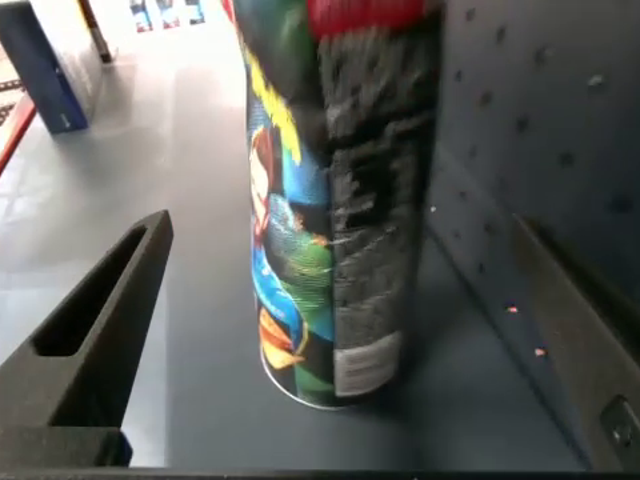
closest between point x=410, y=411 and the back can located at x=340, y=240 - the back can located at x=340, y=240
depth to point x=278, y=248 - 130 mm
which nearer point x=60, y=399 vs point x=204, y=315 - point x=60, y=399
point x=372, y=207 depth value - 115 mm
point x=131, y=39 z distance from camera - 521 mm
distance camera to point x=503, y=366 - 185 mm
